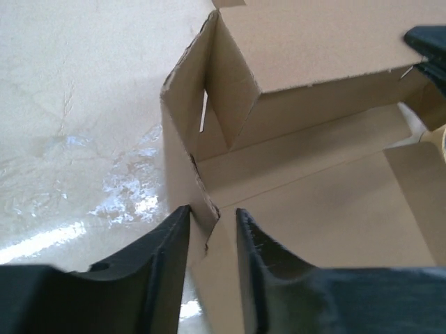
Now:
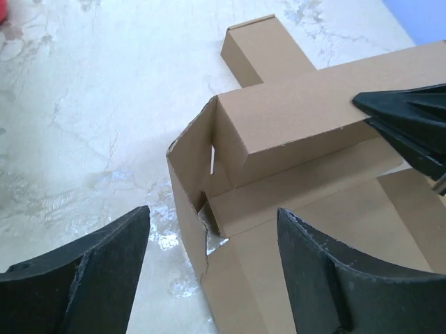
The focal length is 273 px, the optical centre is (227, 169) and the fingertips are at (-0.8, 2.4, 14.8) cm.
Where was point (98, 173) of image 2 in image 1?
[48, 138]
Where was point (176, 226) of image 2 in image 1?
[151, 205]
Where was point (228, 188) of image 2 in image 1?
[219, 152]
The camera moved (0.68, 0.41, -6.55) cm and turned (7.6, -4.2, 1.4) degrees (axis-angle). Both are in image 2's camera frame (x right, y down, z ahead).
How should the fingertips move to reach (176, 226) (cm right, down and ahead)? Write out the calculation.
Match in image 1: (151, 205)
Lens distortion: small
Corrected for the turn = (151, 205) rotated by (-7.6, 4.2, -1.4) degrees = (172, 243)
Disparity in y = 243 - 226 = 17 px
Pixels from centre = 243 - 169 = 74 px
Depth = (focal length * move down - pixels from centre * move ahead) / disparity = (273 * 0.41 - 74 * (-6.55)) / 17 = (111.93 - (-484.7)) / 17 = 596.63 / 17 = 35.1 cm
Right of the camera = (x - centre x) * depth / focal length = (176 - 227) * 35.1 / 273 = -6.6 cm
Down from the camera = (y - centre y) * depth / focal length = (226 - 169) * 35.1 / 273 = 7.3 cm
Offset = (right, down, depth) - fingertips = (-6.6, 7.3, 35.1) - (-0.8, 2.4, 14.8) = (-5.8, 4.9, 20.3) cm
Between the fingers? no
